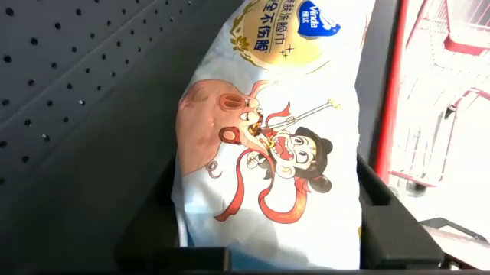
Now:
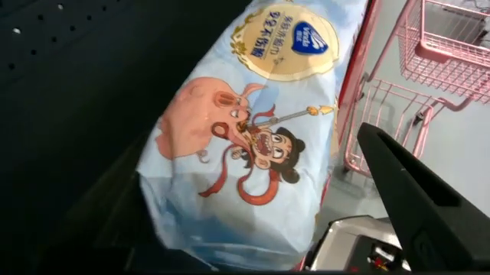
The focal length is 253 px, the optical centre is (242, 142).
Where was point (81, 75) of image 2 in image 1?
[125, 118]
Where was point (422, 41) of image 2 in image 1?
[451, 35]
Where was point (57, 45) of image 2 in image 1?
[101, 92]
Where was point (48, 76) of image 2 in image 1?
[96, 123]
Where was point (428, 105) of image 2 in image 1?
[459, 96]
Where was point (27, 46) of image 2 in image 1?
[77, 99]
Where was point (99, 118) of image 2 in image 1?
[148, 160]
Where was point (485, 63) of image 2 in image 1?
out of view
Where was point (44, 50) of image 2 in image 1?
[91, 99]
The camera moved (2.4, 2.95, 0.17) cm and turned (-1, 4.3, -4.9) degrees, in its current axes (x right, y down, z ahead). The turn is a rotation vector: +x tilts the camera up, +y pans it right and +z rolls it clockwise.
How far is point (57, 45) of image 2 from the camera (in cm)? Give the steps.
Same point in image 1: (101, 92)
Lens distortion: small
Without the rotation = (101, 92) rotated by (1, -4.3, 4.9) degrees = (80, 72)
Disparity in y = 72 − 45 = 27 px
Pixels from centre = 72 − 142 = -70 px
Depth = (focal length × move down − pixels from centre × move ahead) / disparity = (253 × 2.95 − (-70) × 0.17) / 27 = (746.35 − (-11.9)) / 27 = 758.25 / 27 = 28.1 cm
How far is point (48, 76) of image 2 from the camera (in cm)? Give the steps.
Same point in image 1: (96, 123)
Lens distortion: small
Without the rotation = (96, 123) rotated by (1, -4.3, 4.9) degrees = (72, 104)
Disparity in y = 104 − 76 = 28 px
Pixels from centre = 104 − 142 = -38 px
Depth = (focal length × move down − pixels from centre × move ahead) / disparity = (253 × 2.95 − (-38) × 0.17) / 28 = (746.35 − (-6.46)) / 28 = 752.81 / 28 = 26.9 cm
